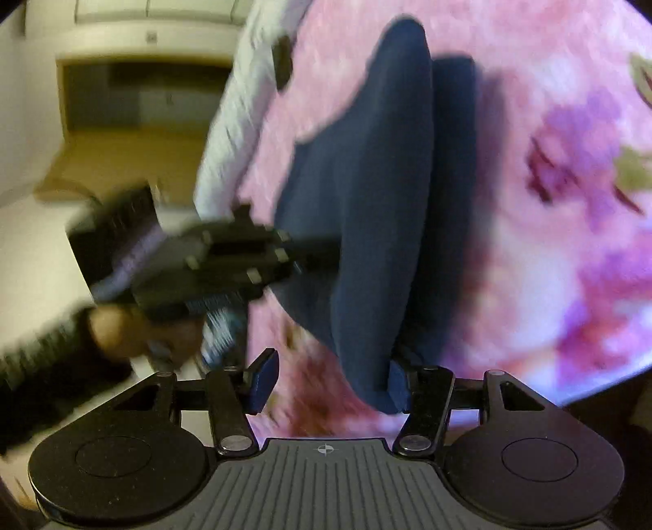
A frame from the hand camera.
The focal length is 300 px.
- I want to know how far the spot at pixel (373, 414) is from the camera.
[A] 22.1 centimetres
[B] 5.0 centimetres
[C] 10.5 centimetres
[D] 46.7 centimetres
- [A]
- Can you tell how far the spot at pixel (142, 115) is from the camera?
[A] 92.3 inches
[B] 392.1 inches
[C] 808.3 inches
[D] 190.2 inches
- [A]
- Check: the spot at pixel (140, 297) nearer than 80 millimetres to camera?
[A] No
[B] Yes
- [A]
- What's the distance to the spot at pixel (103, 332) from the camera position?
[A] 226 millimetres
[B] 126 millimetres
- [A]
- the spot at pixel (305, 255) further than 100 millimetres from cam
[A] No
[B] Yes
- [B]
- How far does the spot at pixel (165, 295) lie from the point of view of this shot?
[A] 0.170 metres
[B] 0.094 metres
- [A]
